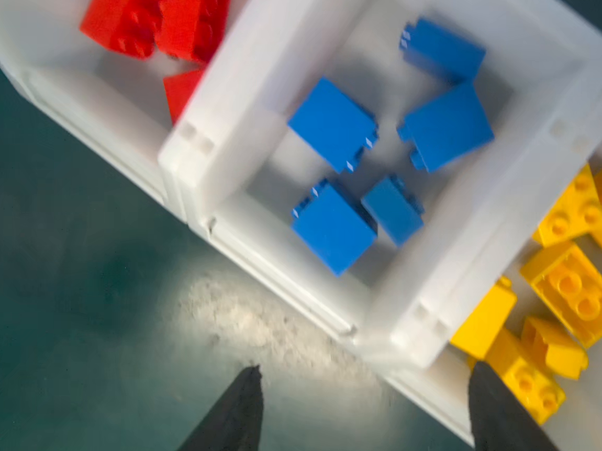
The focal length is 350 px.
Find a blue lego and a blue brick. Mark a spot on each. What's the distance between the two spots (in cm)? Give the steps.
Blue lego: pixel (329, 121), depth ≈ 19.2 cm
Blue brick: pixel (392, 206), depth ≈ 19.0 cm
Difference in the image plane ≈ 5.5 cm
Depth difference = 19.2 - 19.0 = 0.2 cm
Straight-line distance = √(difference in the image plane² + depth difference²) = √(5.5² + 0.2²) = 5.5 cm
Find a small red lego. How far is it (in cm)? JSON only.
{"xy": [123, 17], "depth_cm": 18.9}
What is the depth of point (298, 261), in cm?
19.5
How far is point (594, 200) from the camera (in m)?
0.18
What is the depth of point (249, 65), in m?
0.14
